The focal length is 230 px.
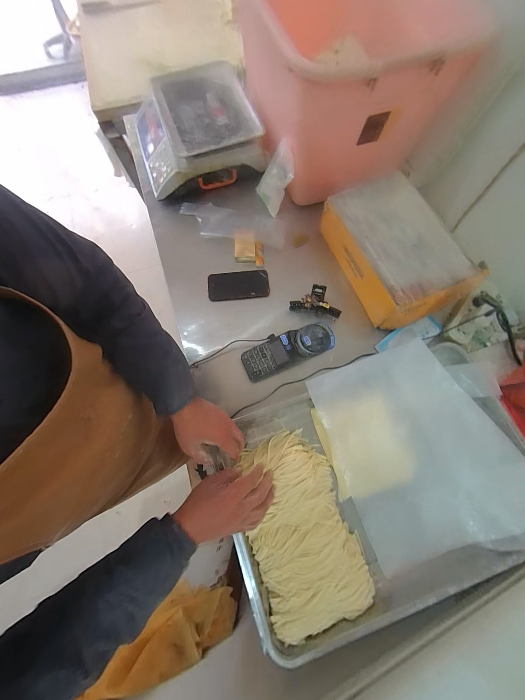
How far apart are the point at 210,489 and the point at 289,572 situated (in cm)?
22.2

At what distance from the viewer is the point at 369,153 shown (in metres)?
0.554

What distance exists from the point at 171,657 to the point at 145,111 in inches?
56.57

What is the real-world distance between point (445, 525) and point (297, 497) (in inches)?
11.63

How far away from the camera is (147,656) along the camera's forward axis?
0.539m

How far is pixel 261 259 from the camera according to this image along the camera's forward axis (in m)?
0.619

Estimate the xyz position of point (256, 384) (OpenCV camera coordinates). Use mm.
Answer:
(-15, 81, 541)

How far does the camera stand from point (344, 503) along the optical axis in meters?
0.465

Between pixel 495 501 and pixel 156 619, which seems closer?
pixel 495 501

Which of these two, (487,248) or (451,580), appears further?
(487,248)

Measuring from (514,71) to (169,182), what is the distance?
767mm

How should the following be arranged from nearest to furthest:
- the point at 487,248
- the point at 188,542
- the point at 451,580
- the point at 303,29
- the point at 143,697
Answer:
the point at 188,542
the point at 451,580
the point at 143,697
the point at 487,248
the point at 303,29

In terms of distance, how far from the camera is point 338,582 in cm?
39.5

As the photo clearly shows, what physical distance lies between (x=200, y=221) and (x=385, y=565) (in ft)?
2.949

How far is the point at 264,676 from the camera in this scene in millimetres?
449

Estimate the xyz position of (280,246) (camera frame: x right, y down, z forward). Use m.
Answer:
(0.050, -0.287, 0.634)

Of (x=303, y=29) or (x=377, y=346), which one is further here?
(x=303, y=29)

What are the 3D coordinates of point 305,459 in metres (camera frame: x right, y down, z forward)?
(0.087, 0.221, 0.461)

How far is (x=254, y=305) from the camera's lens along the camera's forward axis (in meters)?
0.602

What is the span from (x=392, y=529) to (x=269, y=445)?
294 mm

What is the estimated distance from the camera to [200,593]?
602 mm

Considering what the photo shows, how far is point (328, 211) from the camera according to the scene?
54.5 centimetres

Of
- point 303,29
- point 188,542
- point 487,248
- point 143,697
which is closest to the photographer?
point 188,542
